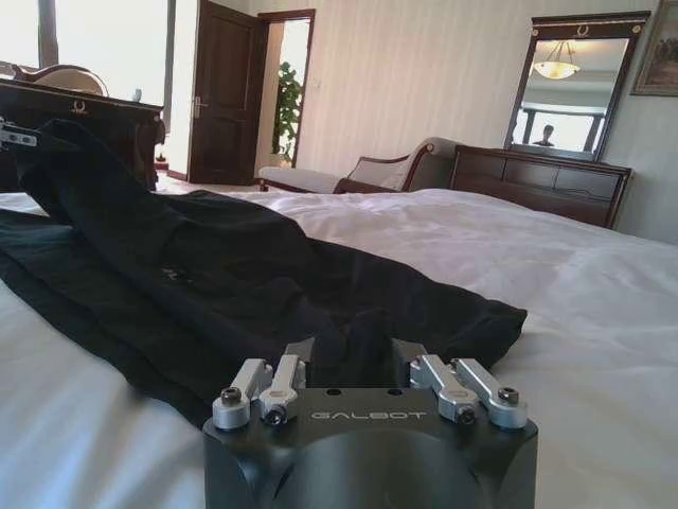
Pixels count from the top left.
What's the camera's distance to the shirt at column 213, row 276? 395mm
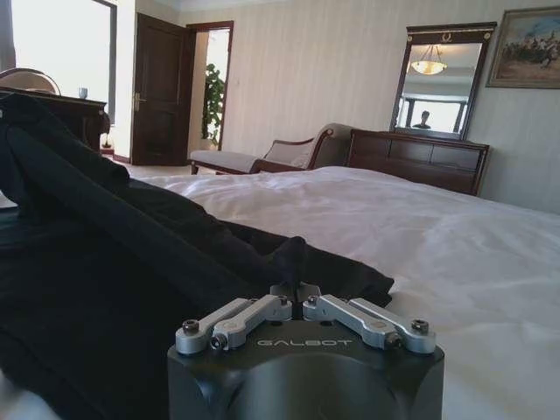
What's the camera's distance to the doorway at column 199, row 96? 5413mm
